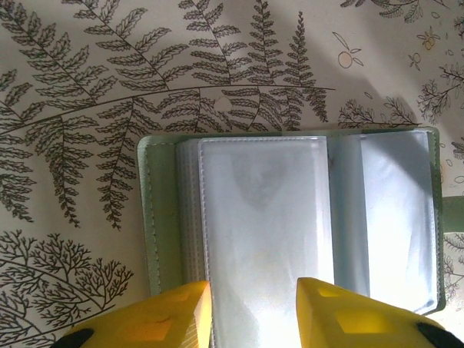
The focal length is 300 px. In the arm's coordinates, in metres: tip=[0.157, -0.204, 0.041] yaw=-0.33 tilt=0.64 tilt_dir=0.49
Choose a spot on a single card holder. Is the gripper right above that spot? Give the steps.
Single card holder: at (261, 214)
Going straight down, the gripper lands at: (237, 282)
Gap right in the picture ≈ 0.010 m
Gap up in the picture ≈ 0.023 m
Picture right, in the arm's axes = (cos(yaw), sin(yaw)) = (cos(-0.33), sin(-0.33)) = (0.946, -0.324)
Picture up, in the arm's axes = (-sin(yaw), cos(yaw)) = (0.324, 0.946)
Move = gap right × picture right + gap up × picture up = 0.010 × (0.946, -0.324) + 0.023 × (0.324, 0.946) = (0.017, 0.019) m
Target = tip + move = (0.157, -0.204) + (0.017, 0.019) = (0.174, -0.185) m
Distance to move = √(0.017² + 0.019²) = 0.025 m
Lined up (within 0.02 m)? 0.025 ≥ 0.02, so no
